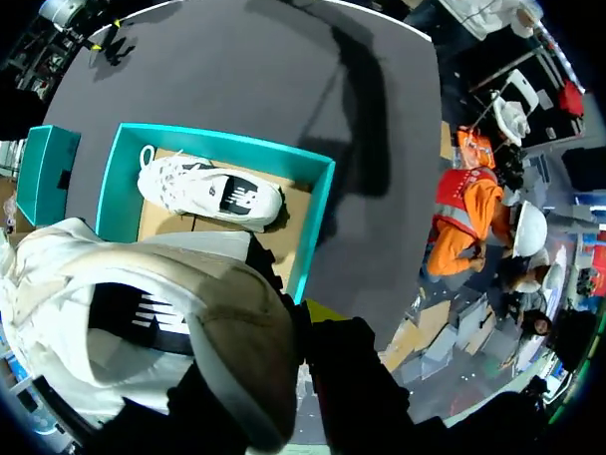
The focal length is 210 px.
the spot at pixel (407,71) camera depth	399 millimeters
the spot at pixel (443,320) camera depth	1313 millimeters
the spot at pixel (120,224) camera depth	301 millimeters
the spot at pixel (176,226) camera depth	376 millimeters
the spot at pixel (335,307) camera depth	419 millimeters
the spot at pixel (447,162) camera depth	1192 millimeters
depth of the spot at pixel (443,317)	1311 millimeters
